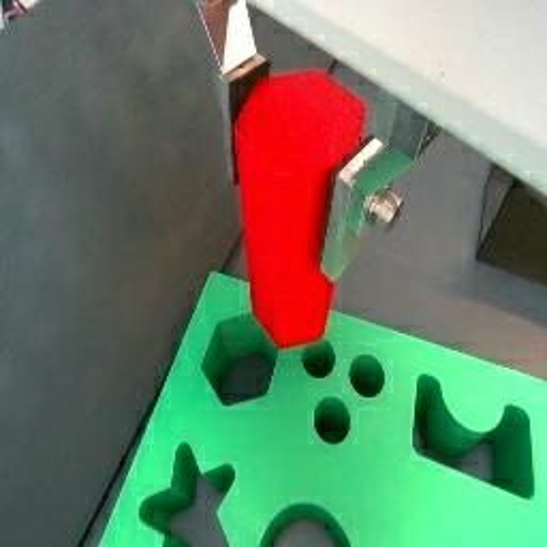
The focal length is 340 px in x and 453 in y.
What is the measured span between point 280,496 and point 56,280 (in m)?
0.186

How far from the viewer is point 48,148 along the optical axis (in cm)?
23.8

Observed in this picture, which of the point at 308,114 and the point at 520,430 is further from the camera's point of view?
the point at 520,430

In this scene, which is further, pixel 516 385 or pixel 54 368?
pixel 54 368

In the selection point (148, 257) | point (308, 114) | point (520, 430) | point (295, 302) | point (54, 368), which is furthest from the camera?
point (148, 257)

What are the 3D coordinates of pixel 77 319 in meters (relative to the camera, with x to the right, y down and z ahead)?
(-0.136, 0.024, 0.239)

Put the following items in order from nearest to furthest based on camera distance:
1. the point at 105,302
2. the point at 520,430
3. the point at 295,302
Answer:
the point at 295,302, the point at 520,430, the point at 105,302

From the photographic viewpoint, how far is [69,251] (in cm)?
24.0

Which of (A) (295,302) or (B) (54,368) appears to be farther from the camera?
(B) (54,368)

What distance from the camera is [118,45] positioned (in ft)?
0.907

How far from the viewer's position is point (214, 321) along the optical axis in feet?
0.793

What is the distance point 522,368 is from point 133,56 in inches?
14.44

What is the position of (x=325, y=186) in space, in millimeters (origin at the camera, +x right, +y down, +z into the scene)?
(23, -26, 130)

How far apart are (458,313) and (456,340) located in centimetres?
2.1

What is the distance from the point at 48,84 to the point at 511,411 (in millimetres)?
353

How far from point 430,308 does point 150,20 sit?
310 mm

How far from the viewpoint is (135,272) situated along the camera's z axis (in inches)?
10.51

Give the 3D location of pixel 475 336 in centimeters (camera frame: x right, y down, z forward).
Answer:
(16.9, 3.7, 26.9)

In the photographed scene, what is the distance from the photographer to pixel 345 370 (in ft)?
0.707

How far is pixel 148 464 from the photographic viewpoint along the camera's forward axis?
0.664ft

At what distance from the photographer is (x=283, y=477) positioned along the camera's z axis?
0.628ft

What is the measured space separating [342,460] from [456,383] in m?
0.080

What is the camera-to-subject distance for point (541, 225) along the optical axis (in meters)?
0.253
